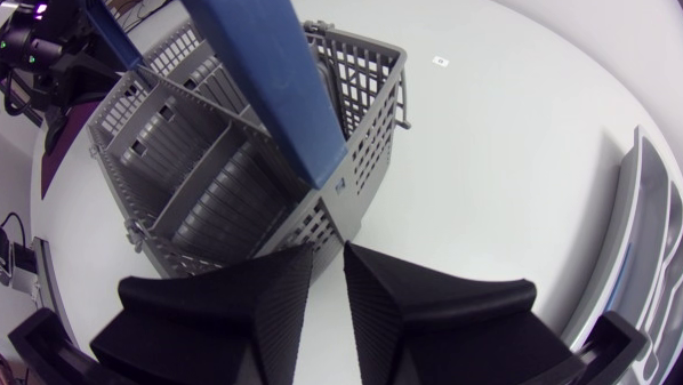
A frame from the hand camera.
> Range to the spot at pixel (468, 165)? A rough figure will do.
8 inches
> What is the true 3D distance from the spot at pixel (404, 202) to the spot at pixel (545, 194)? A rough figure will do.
6 inches
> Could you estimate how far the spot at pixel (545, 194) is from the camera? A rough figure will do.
7 inches
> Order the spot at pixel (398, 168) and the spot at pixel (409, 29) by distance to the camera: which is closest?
The spot at pixel (398, 168)
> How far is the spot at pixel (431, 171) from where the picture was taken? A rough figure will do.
8 inches
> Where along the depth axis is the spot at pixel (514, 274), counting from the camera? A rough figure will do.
7 inches
